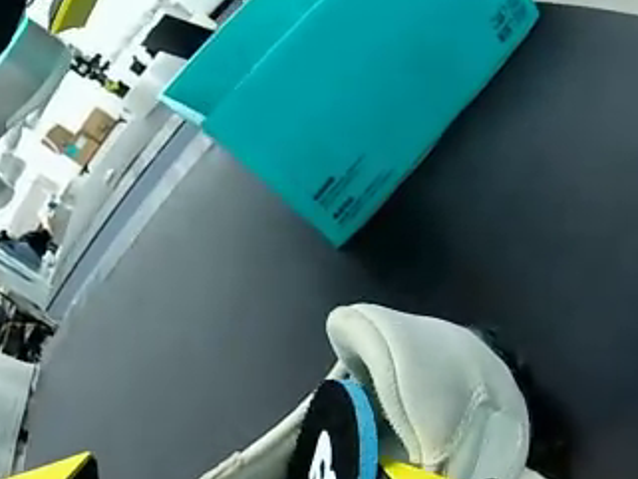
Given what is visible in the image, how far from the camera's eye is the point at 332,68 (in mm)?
258

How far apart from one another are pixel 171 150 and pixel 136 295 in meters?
0.629

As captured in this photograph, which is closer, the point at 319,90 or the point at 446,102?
the point at 319,90

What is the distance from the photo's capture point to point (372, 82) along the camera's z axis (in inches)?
10.79

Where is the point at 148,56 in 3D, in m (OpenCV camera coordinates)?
(-1.480, -1.772, 3.416)

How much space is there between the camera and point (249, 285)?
1.238ft

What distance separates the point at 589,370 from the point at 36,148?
4.745 m

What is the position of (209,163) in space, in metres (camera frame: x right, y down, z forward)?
(-0.174, -0.127, 0.662)

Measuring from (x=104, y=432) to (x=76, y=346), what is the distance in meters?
0.324

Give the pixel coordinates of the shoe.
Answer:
(442,396)

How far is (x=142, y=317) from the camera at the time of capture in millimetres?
509

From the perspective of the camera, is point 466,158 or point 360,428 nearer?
point 360,428

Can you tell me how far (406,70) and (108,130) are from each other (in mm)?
4330

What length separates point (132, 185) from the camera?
1.091m

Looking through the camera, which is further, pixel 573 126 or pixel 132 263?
pixel 132 263

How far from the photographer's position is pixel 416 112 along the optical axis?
299mm

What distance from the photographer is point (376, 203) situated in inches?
12.42

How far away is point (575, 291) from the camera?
0.183m
